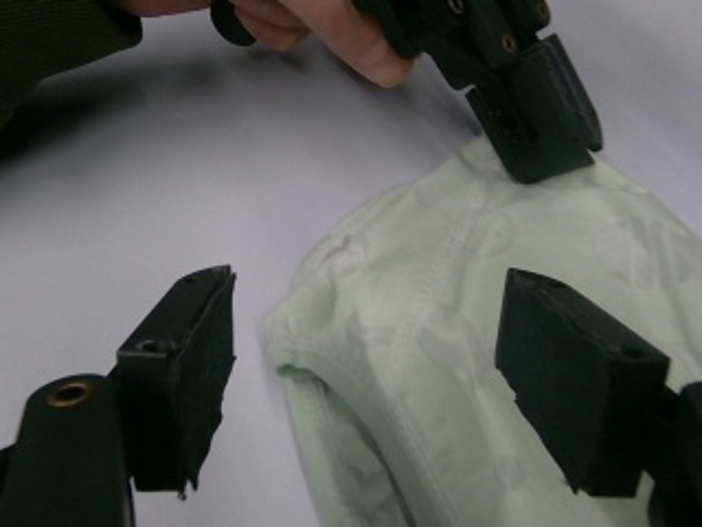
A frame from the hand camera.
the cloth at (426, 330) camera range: 147 millimetres.
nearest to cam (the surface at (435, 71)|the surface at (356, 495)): The surface at (356, 495).
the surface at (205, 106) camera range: 214 millimetres.
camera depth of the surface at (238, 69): 225 millimetres.
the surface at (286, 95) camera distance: 211 millimetres.
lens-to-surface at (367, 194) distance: 178 millimetres.
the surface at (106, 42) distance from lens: 181 millimetres.
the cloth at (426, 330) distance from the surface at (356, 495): 51 millimetres.
